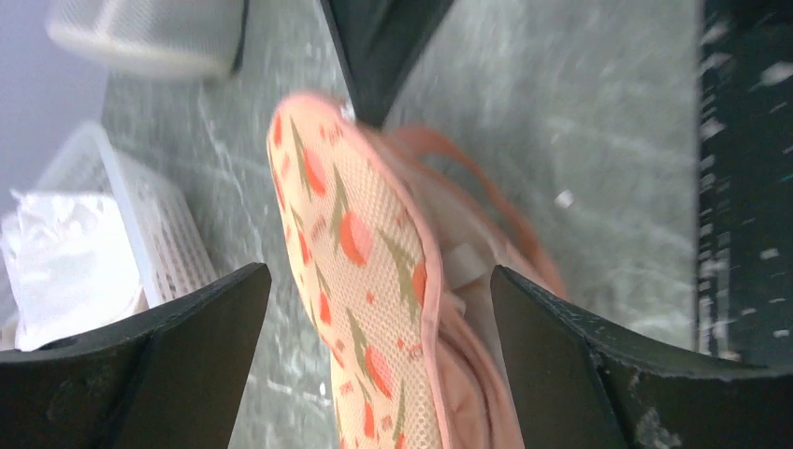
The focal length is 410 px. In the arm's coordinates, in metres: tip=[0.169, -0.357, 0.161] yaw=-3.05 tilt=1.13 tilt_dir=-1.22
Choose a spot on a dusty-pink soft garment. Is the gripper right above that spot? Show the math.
Dusty-pink soft garment: pixel (397, 247)
Spot straight below the gripper: (424, 279)
Offset right in the picture ≈ -0.014 m
Offset up in the picture ≈ 0.015 m
Picture right, in the arm's axes = (cos(yaw), sin(yaw)) = (cos(-3.05), sin(-3.05)) = (-0.996, -0.091)
Picture up, in the arm's axes = (-sin(yaw), cos(yaw)) = (0.091, -0.996)
Move = offset right × picture right + offset up × picture up = -0.014 × (-0.996, -0.091) + 0.015 × (0.091, -0.996) = (0.015, -0.014) m
Target = tip + move = (0.169, -0.357) + (0.015, -0.014) = (0.184, -0.371) m
Length of the move = √(0.015² + (-0.014)²) = 0.021 m
Lined up (within 0.02 m)? 0.021 ≥ 0.02, so no
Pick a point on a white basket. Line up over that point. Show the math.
White basket: pixel (89, 167)
Spot straight below the gripper: (424, 279)
Offset right in the picture ≈ -0.390 m
Offset up in the picture ≈ 0.119 m
Picture right, in the arm's axes = (cos(yaw), sin(yaw)) = (cos(-3.05), sin(-3.05)) = (-0.996, -0.091)
Picture up, in the arm's axes = (-sin(yaw), cos(yaw)) = (0.091, -0.996)
Move = offset right × picture right + offset up × picture up = -0.390 × (-0.996, -0.091) + 0.119 × (0.091, -0.996) = (0.399, -0.083) m
Target = tip + move = (0.169, -0.357) + (0.399, -0.083) = (0.568, -0.440) m
Length of the move = √(0.399² + (-0.083)²) = 0.408 m
Lined up before moving (within 0.02 m)? 0.408 ≥ 0.02, so no
